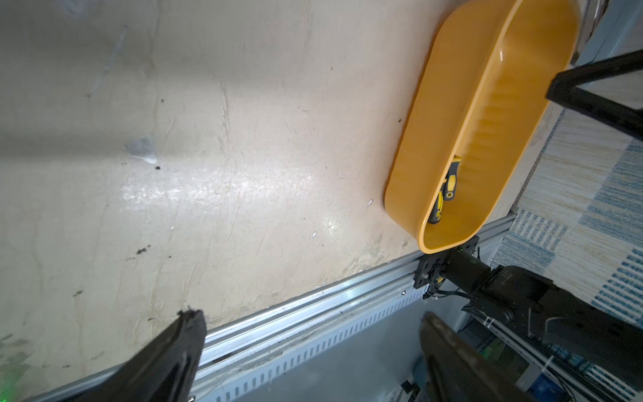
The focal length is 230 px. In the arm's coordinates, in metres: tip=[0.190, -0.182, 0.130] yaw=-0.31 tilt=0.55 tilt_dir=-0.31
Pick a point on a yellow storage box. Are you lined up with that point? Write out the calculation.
Yellow storage box: pixel (483, 39)
Where the gripper would land: (237, 203)
Offset right in the image ≈ 0.188 m
Offset up in the image ≈ 0.109 m
Image right, in the arm's axes = (cos(yaw), sin(yaw)) = (cos(-0.31), sin(-0.31)) = (0.952, -0.305)
Image up, in the arm's axes = (-sin(yaw), cos(yaw)) = (0.305, 0.952)
Move = offset right × image right + offset up × image up = 0.188 × (0.952, -0.305) + 0.109 × (0.305, 0.952) = (0.212, 0.046) m
Target = tip + move = (0.190, -0.182) + (0.212, 0.046) = (0.402, -0.136) m
Length of the move = √(0.212² + 0.046²) = 0.217 m
Lined up (within 0.02 m)? 0.217 ≥ 0.02, so no
